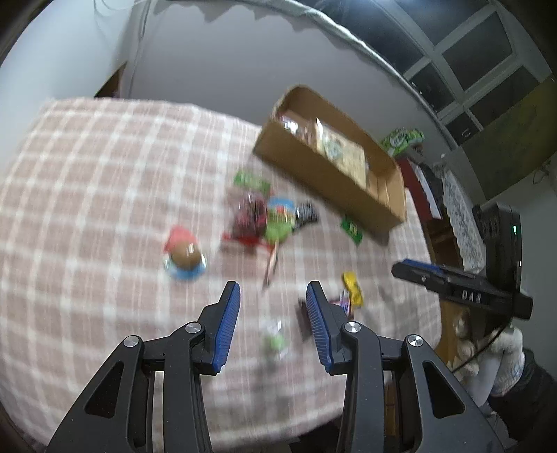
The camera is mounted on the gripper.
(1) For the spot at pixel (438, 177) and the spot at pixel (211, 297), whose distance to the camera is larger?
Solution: The spot at pixel (438, 177).
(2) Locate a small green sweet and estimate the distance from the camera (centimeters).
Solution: (275, 340), 19.5 cm
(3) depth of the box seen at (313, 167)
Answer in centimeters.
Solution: 26.4 cm.
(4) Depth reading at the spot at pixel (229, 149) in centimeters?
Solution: 26.1 cm.
